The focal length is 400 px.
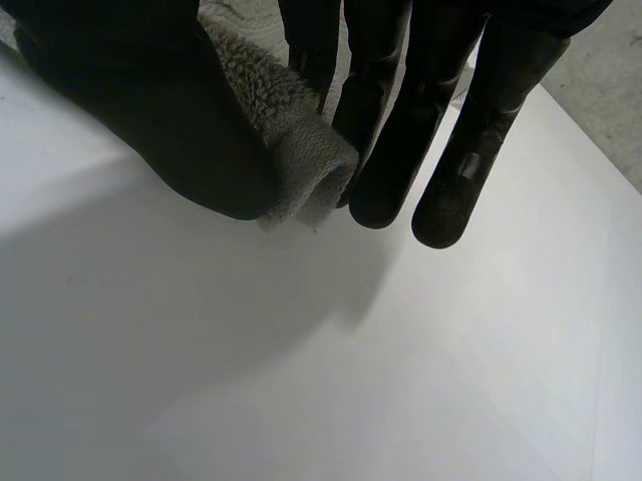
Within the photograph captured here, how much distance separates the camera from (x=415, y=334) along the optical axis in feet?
0.526

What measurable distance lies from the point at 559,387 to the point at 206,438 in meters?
0.179

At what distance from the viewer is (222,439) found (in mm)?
102

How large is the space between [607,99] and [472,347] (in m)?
0.536

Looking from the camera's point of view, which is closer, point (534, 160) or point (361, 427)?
point (361, 427)

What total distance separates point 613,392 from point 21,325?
28.0cm

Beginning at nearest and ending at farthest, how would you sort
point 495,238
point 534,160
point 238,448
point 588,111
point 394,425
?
1. point 238,448
2. point 394,425
3. point 495,238
4. point 534,160
5. point 588,111

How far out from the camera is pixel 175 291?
0.116 meters

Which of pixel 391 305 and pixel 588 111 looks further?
pixel 588 111

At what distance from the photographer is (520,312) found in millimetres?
211

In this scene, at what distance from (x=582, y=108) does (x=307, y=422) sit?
62.1 centimetres

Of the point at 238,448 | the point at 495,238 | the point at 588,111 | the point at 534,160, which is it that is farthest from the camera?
the point at 588,111

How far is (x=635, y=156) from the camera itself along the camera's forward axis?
54.2 cm

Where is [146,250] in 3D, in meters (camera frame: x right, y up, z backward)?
(-0.051, -0.004, -0.117)

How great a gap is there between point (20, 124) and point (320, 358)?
0.382 ft

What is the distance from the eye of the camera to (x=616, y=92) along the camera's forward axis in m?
0.523

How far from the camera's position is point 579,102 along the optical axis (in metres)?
0.550

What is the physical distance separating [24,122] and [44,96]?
0.013 m

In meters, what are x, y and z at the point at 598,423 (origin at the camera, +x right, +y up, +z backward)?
(0.143, -0.095, -0.199)

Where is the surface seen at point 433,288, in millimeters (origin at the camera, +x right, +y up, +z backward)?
(54, -23, -182)

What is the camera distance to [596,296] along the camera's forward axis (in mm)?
276

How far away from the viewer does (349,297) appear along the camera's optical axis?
15.2cm
